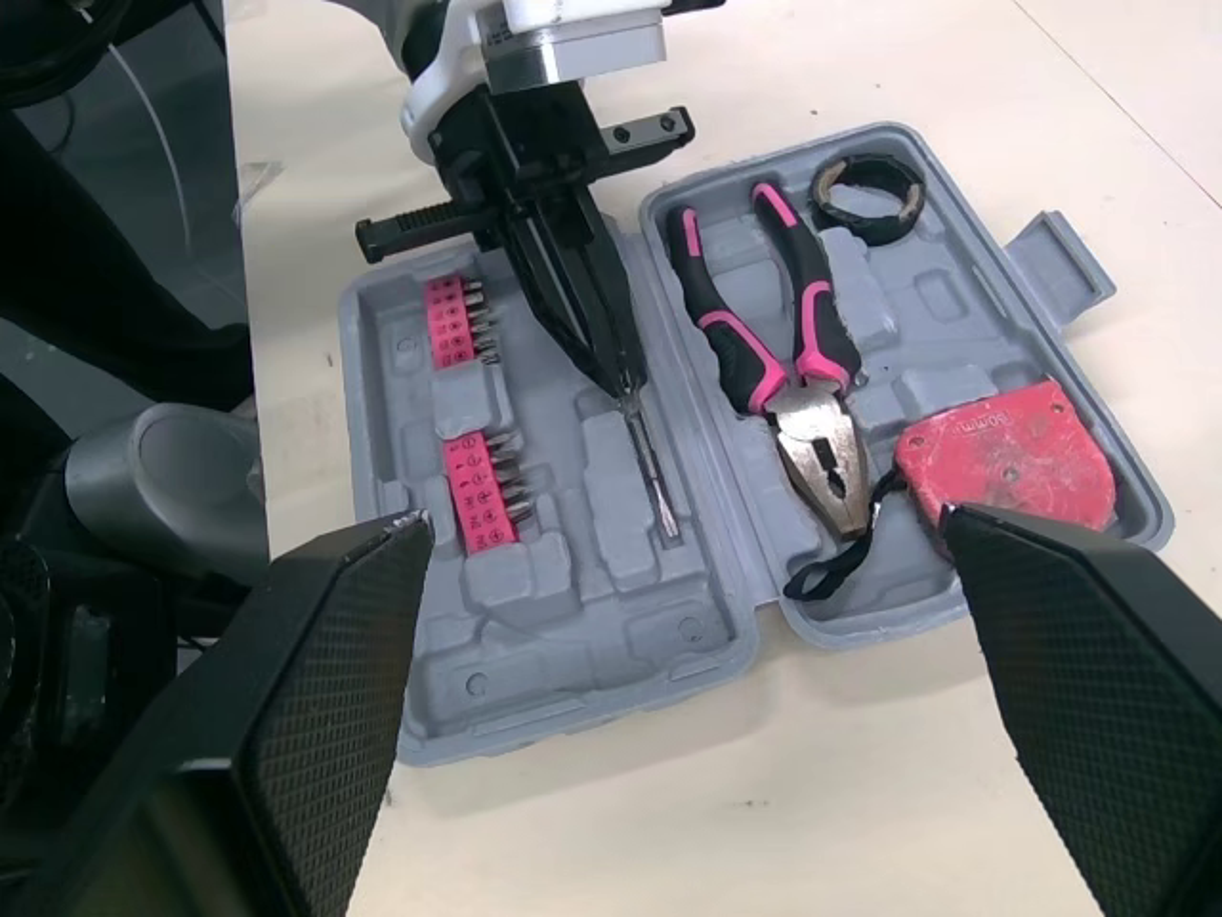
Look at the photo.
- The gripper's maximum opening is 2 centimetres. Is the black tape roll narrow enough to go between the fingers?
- No
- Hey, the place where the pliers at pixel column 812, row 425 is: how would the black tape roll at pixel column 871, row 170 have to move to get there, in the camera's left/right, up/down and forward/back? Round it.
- 4 centimetres to the left, 11 centimetres down, 6 centimetres back
